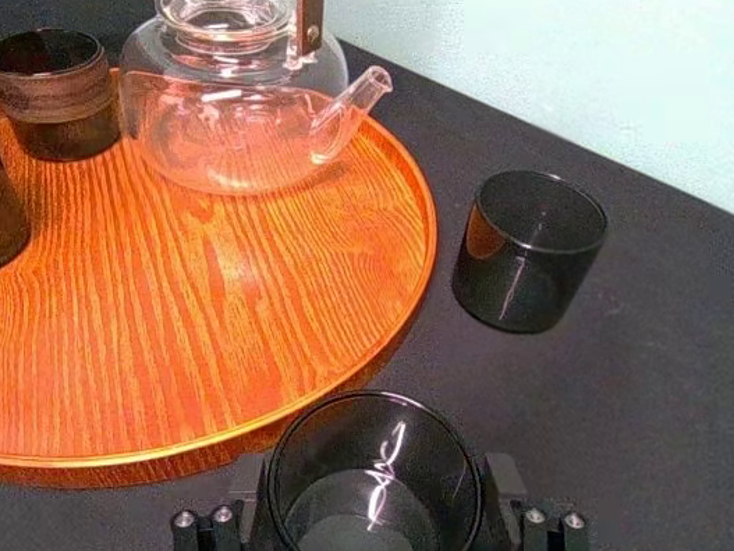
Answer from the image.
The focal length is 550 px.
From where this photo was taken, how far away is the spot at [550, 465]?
approx. 23.4 centimetres
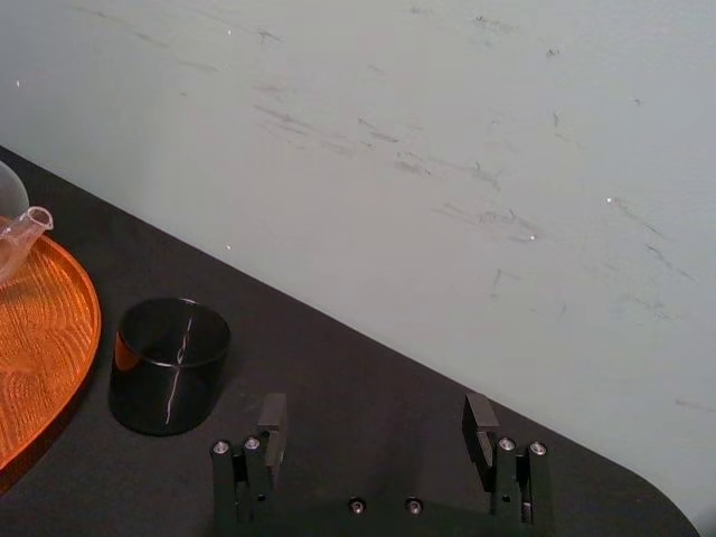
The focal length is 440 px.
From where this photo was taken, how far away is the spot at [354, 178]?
approx. 39.8 centimetres
